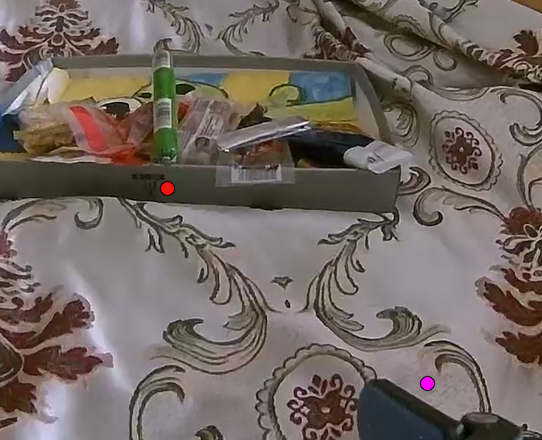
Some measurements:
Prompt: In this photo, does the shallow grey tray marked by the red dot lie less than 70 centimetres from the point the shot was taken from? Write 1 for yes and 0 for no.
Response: 1

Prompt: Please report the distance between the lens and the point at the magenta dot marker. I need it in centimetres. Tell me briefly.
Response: It's 28.1 centimetres away.

